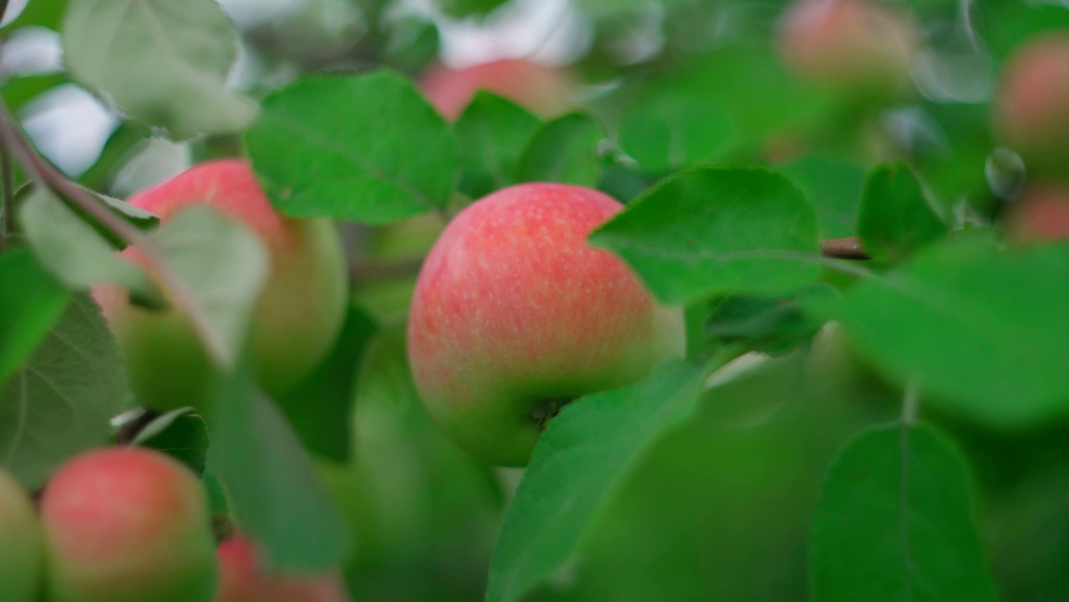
Question: Now determine: the green leaf at 583,472 or the blurred apple at 499,83, which is farther from the camera?
Answer: blurred apple

Question: how long the blurred apple at 499,83 is, in cm? Round it. Number only.
Answer: 7

Question: distance from the dark green leaf at 716,236 to the green leaf at 583,472, in cm? Round it. Number only.
Answer: 6

Question: Before the grasp: does the ripe apple at 527,318 fit within a 3 cm grip aperture?
Answer: nope

Question: Any idea how far the blurred apple at 499,83 is from the ripe apple at 527,318, in cm? Round it. Number only.
Answer: 36

